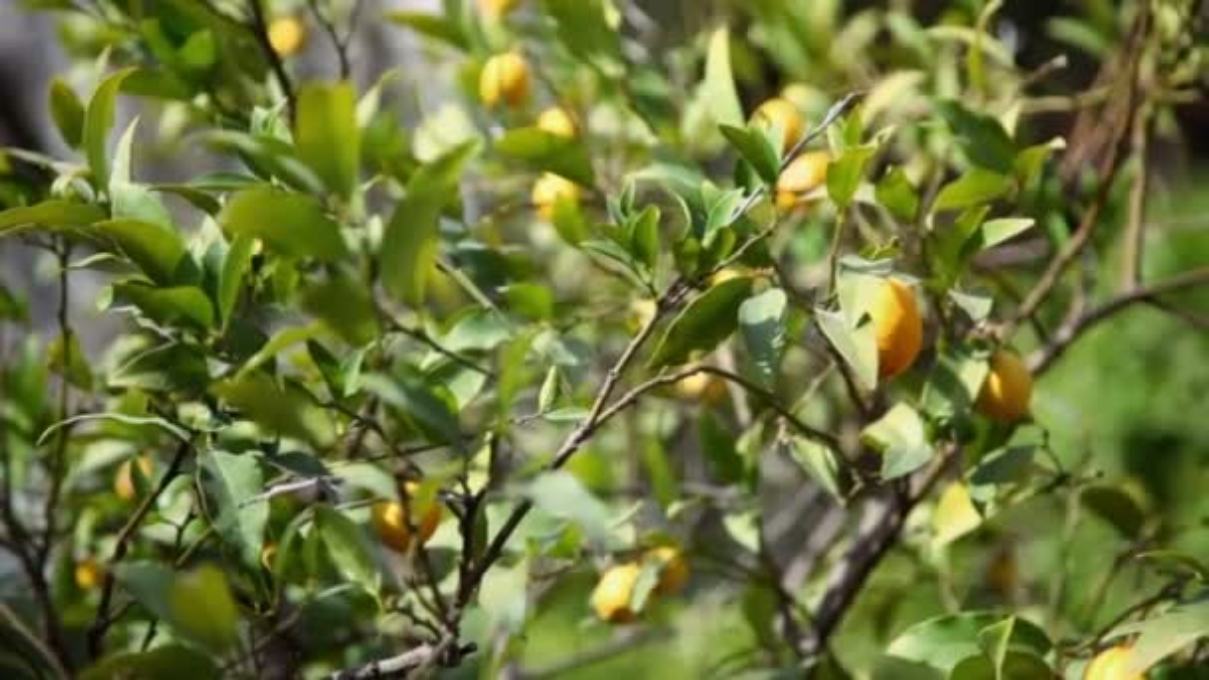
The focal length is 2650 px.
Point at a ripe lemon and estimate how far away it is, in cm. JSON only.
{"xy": [895, 327], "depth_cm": 102.0}
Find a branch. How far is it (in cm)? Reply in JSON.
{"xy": [124, 547], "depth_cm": 99.9}
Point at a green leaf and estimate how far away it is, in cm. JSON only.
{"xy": [420, 223], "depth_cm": 82.9}
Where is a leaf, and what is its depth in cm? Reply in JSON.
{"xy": [961, 639], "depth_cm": 105.2}
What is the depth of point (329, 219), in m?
0.842
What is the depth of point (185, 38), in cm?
117.5
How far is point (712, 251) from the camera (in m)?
0.981
